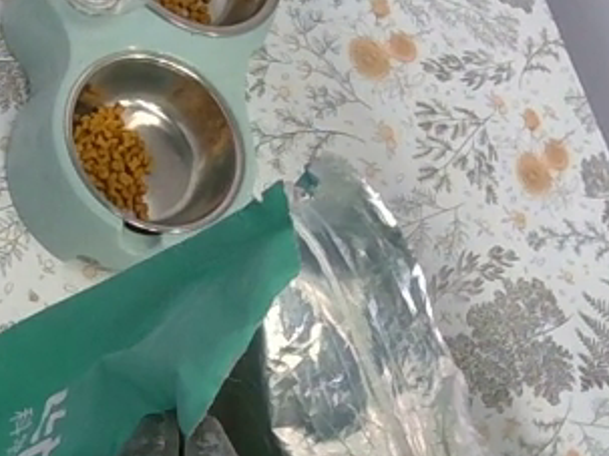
In this photo, does the spot at (471, 125) lie less than 110 centimetres from the point the shot was taken from?
Answer:
Yes
please estimate depth for the spot at (402, 161)
Answer:
Estimated at 71.3 centimetres.
How far away does the spot at (515, 151) sit from the point where this was shot?
Answer:
Depth: 78.9 centimetres.
